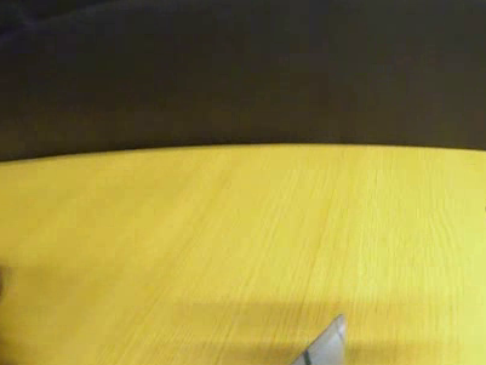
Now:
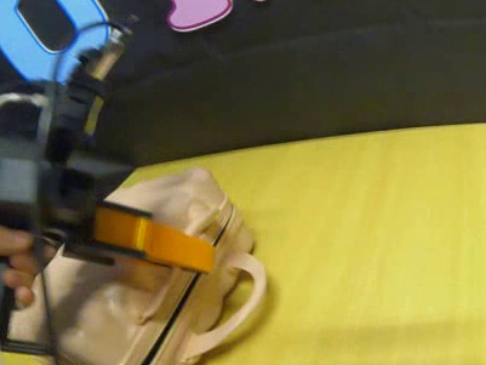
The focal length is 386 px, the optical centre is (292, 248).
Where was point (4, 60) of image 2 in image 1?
out of view
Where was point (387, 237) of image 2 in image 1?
[165, 316]
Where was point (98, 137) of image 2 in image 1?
out of view
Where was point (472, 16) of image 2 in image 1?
out of view
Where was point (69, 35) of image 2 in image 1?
out of view
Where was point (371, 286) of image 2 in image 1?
out of view
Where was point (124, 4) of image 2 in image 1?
out of view
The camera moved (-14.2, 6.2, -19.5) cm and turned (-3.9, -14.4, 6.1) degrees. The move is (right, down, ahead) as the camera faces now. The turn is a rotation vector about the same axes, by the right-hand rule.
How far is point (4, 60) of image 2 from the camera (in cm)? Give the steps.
Match in image 1: out of view, so can't triangulate
Depth by eye: about 53.3 cm
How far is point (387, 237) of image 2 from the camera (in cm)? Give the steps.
Match in image 1: (165, 316)
Lens distortion: too large to triangulate
Depth by eye: about 49.2 cm
